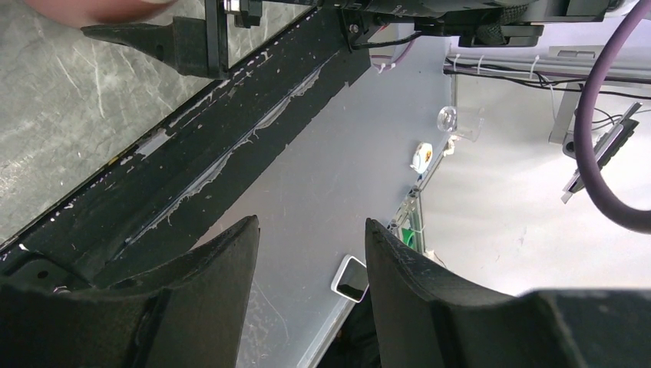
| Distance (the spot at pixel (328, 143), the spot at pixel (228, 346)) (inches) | 16 |
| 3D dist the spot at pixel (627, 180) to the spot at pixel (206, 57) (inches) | 54 |
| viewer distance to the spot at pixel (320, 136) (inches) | 19 |
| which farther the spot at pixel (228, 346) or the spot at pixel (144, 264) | spot at pixel (144, 264) |
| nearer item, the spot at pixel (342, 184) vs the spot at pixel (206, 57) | spot at pixel (206, 57) |
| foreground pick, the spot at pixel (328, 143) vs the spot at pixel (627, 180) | spot at pixel (328, 143) |
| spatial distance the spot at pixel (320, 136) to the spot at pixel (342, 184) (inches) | 4 |
